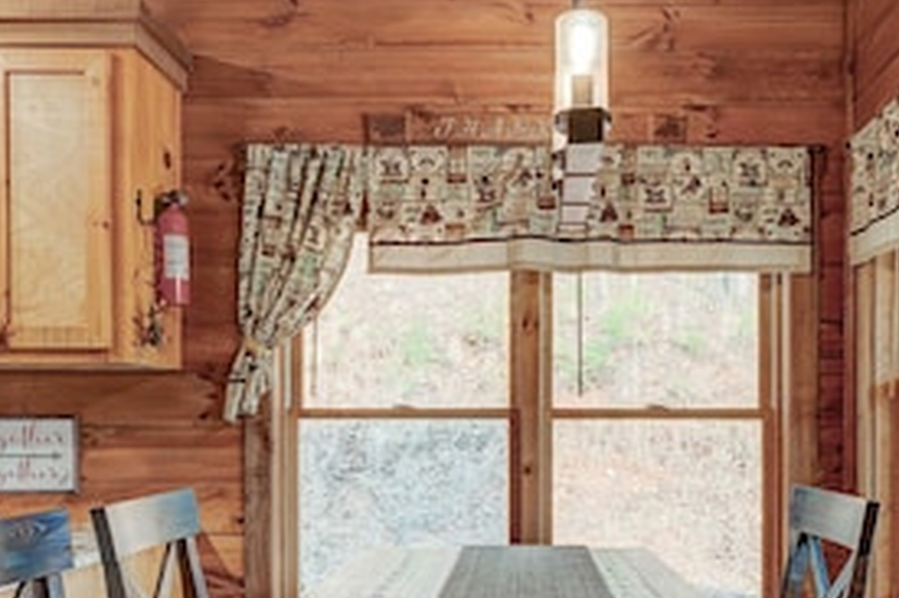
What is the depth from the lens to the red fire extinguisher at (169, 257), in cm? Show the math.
Edge pixels: (171, 192), (173, 308)
Real size across the line of sight ≈ 32.4 cm
Apparent size = √((173 − 171)² + (308 − 192)²) = 116 px
Focal length ≈ 1060 px
Depth = focal length × real size ÷ apparent size = 1060 × 32.4 ÷ 116 = 296.1 cm
